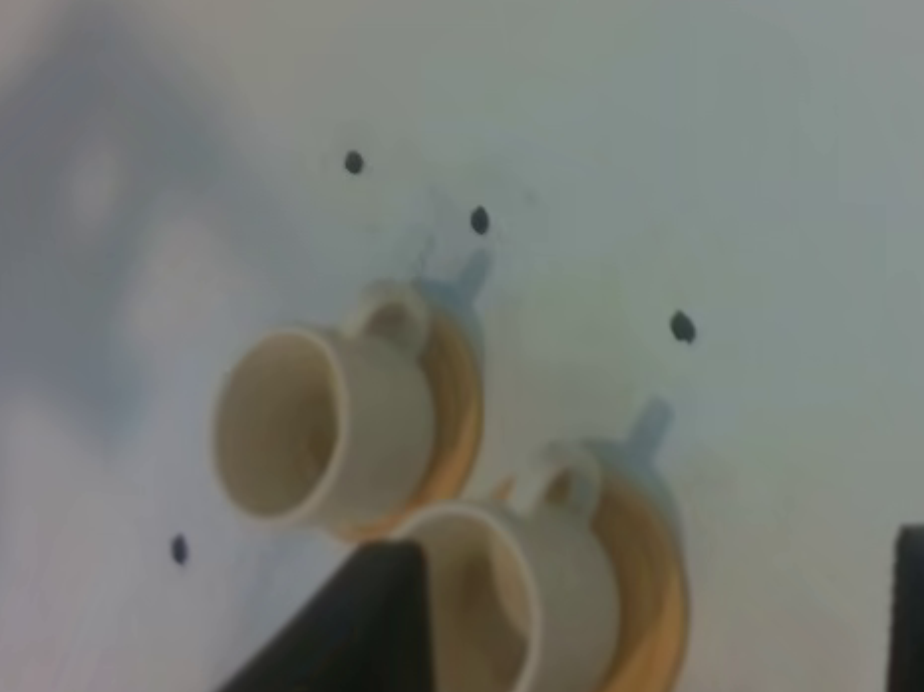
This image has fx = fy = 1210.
the cup at x=322, y=410 lateral position vs fingertips	Left: 8.4 cm.
the cup at x=322, y=410 z distance from camera	36.7 cm.
